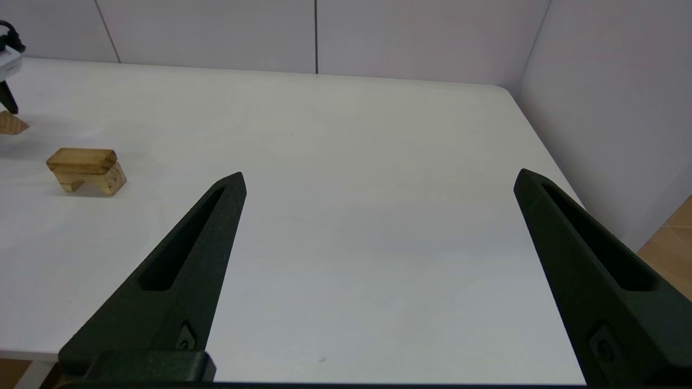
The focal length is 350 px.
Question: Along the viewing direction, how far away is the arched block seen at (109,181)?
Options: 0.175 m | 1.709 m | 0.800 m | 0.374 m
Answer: 0.374 m

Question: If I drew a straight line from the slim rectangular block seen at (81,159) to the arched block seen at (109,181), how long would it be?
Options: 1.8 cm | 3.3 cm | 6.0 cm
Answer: 3.3 cm

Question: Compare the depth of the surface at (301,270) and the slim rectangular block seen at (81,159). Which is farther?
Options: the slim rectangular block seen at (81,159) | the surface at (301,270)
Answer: the slim rectangular block seen at (81,159)

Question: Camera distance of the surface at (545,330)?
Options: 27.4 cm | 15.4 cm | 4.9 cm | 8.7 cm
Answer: 27.4 cm

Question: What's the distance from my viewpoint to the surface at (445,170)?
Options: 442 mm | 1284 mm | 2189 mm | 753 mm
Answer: 442 mm

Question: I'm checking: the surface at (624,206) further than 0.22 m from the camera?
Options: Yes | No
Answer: Yes

